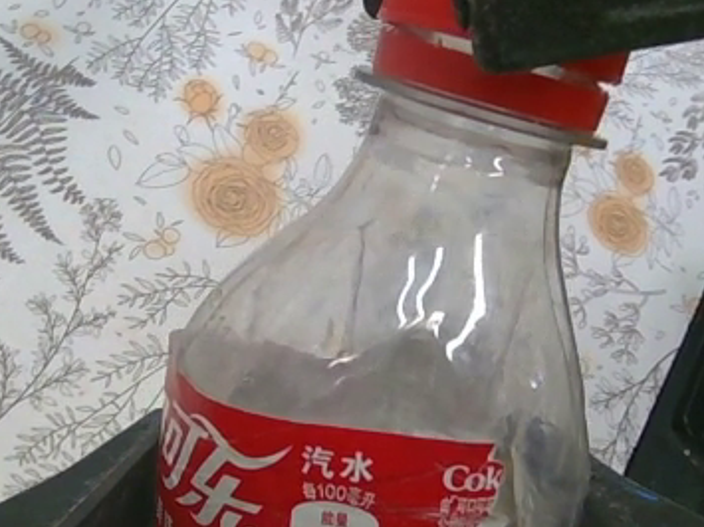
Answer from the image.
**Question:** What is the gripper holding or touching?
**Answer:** A plastic bottle's red cap

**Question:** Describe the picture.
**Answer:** A clear plastic cola bottle with a red label and red cap is seen up close against a white floral-patterned surface, with dark gripper parts at the edges.

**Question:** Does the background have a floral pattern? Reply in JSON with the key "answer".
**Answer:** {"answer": "yes"}

**Question:** please estimate depth for the bottle near [373, 448]
Tell me briefly.
**Answer:** About 3.3 inches.

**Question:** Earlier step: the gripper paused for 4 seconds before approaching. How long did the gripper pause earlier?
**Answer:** It paused for 4 seconds.

**Question:** Calculate the distance from the bottle near [373, 448] to the point at [187, 284]. Tell me briefly.
**Answer:** Straight line: 10.8 inches.

